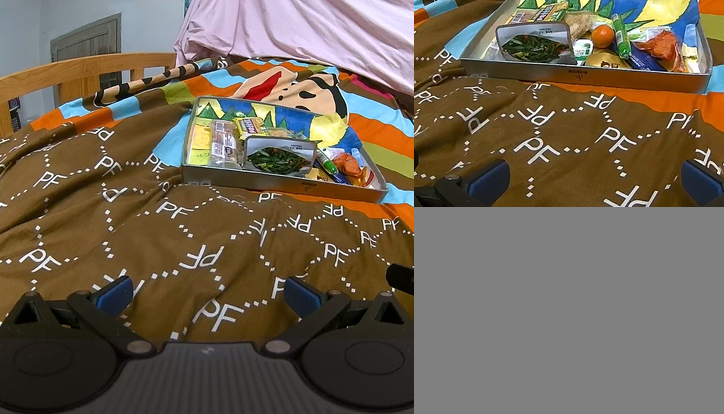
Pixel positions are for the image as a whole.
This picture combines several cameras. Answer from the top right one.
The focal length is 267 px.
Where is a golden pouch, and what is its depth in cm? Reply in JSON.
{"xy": [608, 62], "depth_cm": 35.4}
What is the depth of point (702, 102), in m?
0.285
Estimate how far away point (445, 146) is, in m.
0.229
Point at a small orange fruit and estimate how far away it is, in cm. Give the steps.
Pixel: (603, 36)
Edges: (598, 25), (607, 47)
Size in pixels = √((607 − 598)² + (47 − 25)²) = 24 px
Physical size ≈ 3.4 cm
Distance = focal length × physical size / size in pixels = 267 × 3.4 / 24 = 37.8 cm
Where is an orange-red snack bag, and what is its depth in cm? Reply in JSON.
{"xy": [664, 46], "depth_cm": 35.7}
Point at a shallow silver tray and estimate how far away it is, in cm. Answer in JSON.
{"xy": [592, 77], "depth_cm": 33.3}
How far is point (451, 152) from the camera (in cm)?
23.2
